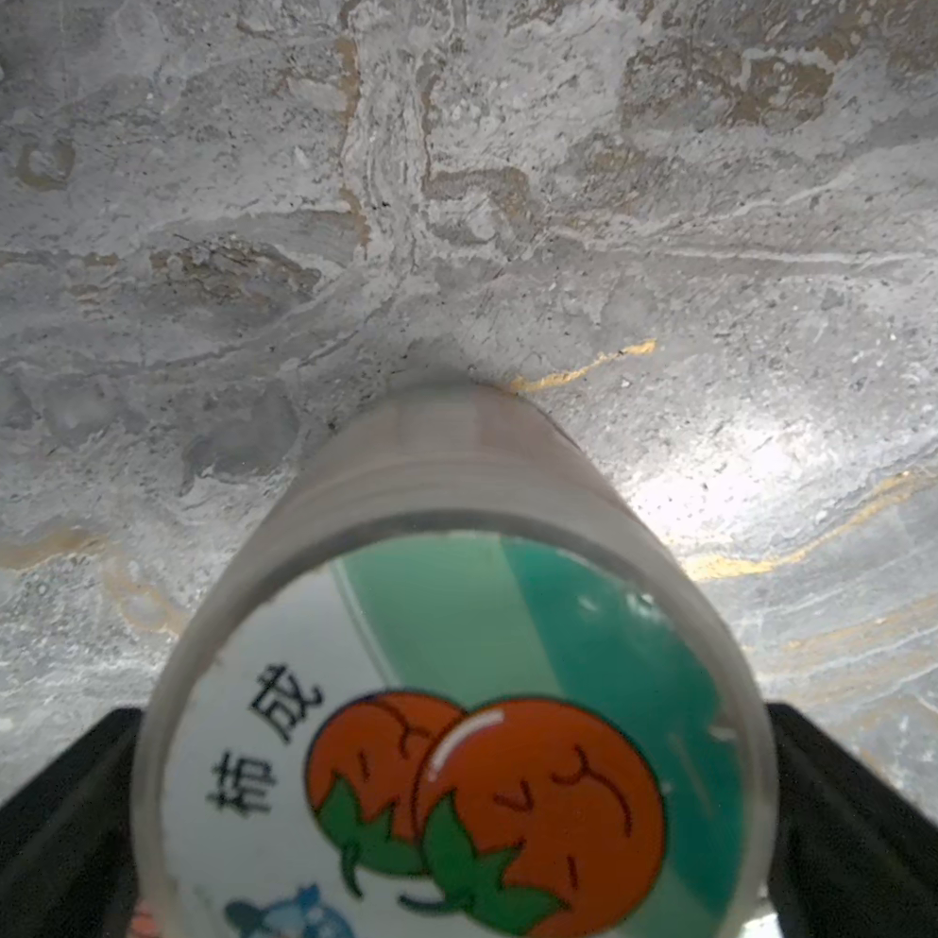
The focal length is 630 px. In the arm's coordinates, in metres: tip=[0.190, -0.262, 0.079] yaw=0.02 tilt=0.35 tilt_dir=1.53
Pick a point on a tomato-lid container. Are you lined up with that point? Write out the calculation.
Tomato-lid container: at (456, 762)
Where the gripper would land: (453, 746)
Offset right in the image ≈ 0.000 m
Offset up in the image ≈ 0.008 m (measured in the arm's xy plane; from this camera angle, the point appears below the landing spot)
Image right, in the arm's axes = (cos(yaw), sin(yaw)) = (cos(0.02), sin(0.02)) = (1.000, 0.020)
Image up, in the arm's axes = (-sin(yaw), cos(yaw)) = (-0.020, 1.000)
Move = offset right × image right + offset up × image up = 0.000 × (1.000, 0.020) + 0.008 × (-0.020, 1.000) = (0.000, 0.008) m
Goal = tip + move = (0.190, -0.262) + (0.000, 0.008) = (0.190, -0.254) m
Distance to move = √(0.000² + 0.008²) = 0.008 m
Lined up (within 0.02 m)? 0.008 < 0.02, so yes
